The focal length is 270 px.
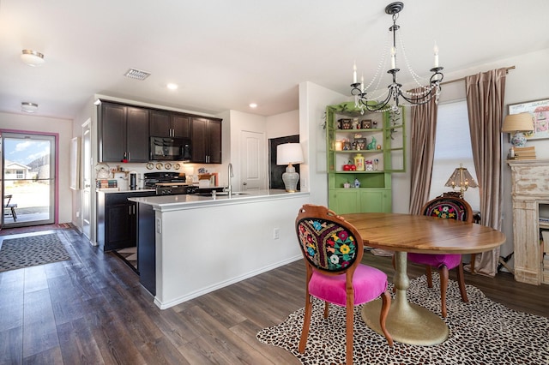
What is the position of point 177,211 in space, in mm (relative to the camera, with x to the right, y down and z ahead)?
(-896, 267, 2488)

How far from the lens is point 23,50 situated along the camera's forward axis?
2.71 m

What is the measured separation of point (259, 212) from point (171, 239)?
1103mm

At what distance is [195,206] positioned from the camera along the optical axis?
2.62m

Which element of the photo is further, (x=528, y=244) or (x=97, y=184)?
(x=97, y=184)

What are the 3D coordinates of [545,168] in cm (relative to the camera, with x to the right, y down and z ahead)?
(280, -15, 277)

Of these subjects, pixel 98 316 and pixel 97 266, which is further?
pixel 97 266

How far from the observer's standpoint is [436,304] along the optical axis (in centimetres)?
235

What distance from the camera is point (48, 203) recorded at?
6.39 m

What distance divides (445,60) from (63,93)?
5.49m

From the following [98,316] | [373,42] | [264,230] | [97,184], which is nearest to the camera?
[98,316]

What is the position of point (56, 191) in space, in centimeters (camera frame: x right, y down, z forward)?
(-520, 21, 638)

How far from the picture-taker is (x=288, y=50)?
113 inches

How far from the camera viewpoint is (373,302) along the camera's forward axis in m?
2.36

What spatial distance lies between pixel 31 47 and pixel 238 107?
3147mm

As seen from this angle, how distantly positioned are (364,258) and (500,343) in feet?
6.29

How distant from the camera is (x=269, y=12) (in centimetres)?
219

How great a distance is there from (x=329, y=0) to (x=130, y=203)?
3.99m

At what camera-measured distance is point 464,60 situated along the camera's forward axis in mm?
3162

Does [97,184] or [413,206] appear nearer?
[413,206]

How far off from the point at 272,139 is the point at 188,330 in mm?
4593

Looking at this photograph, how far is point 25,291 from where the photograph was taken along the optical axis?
272 centimetres

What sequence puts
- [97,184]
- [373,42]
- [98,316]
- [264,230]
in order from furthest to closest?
[97,184] > [264,230] > [373,42] > [98,316]
